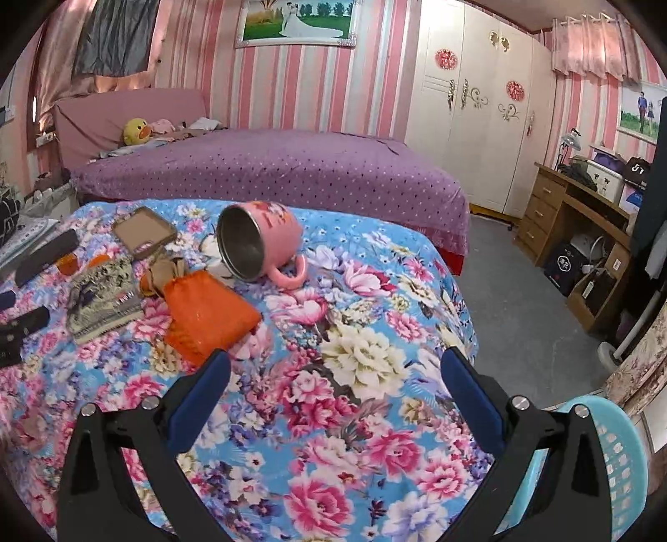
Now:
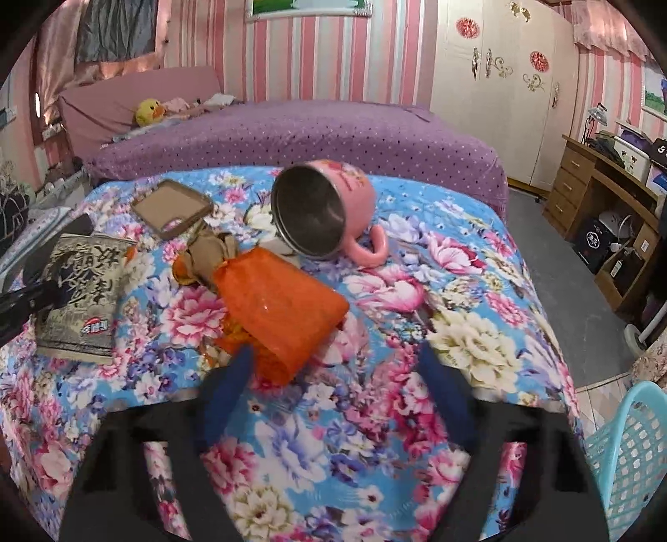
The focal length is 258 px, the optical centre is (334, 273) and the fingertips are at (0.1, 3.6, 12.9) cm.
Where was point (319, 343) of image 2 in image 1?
[234, 343]
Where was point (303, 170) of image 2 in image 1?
[237, 210]
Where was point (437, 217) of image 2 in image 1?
[361, 247]
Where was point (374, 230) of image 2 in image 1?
[297, 259]
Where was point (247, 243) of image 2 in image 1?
[197, 266]
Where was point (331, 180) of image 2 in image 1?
[254, 219]
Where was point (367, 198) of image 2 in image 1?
[289, 233]
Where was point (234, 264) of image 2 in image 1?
[181, 281]
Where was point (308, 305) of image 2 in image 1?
[230, 315]
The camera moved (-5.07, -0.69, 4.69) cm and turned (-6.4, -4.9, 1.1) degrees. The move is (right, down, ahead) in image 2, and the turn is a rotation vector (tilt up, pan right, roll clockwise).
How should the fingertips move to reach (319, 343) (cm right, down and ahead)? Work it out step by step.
Match in image 1: (234, 343)
Lens distortion: too large to triangulate
Estimated depth ≈ 13.8 cm
Right of the camera = (x - centre x) × depth / focal length = (319 - 334) × 13.8 / 258 = -0.8 cm
Down from the camera = (y - centre y) × depth / focal length = (343 - 273) × 13.8 / 258 = 3.7 cm
Offset = (right, down, depth) - fingertips = (-0.8, 3.7, 13.8) - (0.1, 3.6, 12.9) = (-0.9, 0.1, 0.9) cm
Between the fingers? maybe
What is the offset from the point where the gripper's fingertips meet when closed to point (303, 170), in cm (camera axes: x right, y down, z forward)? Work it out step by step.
Match in image 1: (237, 210)
Lens distortion: too large to triangulate
Estimated depth ≈ 18.6 cm
Right of the camera ≈ -2.3 cm
Down from the camera ≈ -7.9 cm
Offset = (right, down, depth) - fingertips = (-2.3, -7.9, 18.6) - (0.1, 3.6, 12.9) = (-2.4, -11.5, 5.7) cm
Between the fingers? no
